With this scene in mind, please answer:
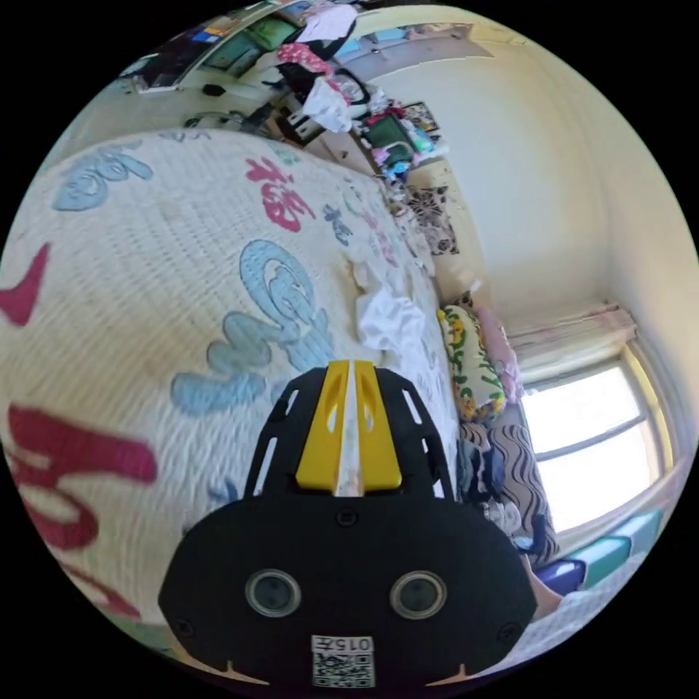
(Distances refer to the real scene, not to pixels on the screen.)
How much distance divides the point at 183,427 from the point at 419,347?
2.145 feet

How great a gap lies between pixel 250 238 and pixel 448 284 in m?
2.35

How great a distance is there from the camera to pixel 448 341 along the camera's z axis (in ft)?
5.07

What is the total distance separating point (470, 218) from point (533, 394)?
192.4 cm

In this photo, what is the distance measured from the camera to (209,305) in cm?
13.3

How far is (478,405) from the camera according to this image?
4.360ft

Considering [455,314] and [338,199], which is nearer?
[338,199]

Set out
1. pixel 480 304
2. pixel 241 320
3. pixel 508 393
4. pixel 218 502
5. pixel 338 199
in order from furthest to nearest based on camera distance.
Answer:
pixel 480 304 > pixel 508 393 > pixel 338 199 > pixel 241 320 > pixel 218 502

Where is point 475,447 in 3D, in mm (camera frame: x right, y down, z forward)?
(786, 578, 1093)

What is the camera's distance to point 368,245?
1.563 ft

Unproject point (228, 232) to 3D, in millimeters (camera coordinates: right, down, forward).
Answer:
(-118, -119, 153)

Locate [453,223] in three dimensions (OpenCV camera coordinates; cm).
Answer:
(103.1, -135.5, 167.1)

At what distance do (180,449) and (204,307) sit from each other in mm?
101

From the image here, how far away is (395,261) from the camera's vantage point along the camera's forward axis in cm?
71.7

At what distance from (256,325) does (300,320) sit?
0.06 m

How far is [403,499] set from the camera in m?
0.05

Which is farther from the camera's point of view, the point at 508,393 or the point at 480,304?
the point at 480,304

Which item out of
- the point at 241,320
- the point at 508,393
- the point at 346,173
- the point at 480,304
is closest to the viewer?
the point at 241,320

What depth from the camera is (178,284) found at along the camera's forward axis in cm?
11.0

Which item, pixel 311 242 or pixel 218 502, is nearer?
pixel 218 502

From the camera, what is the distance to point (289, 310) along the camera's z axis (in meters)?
0.21

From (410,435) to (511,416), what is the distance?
2093 mm

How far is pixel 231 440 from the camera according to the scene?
0.12 meters
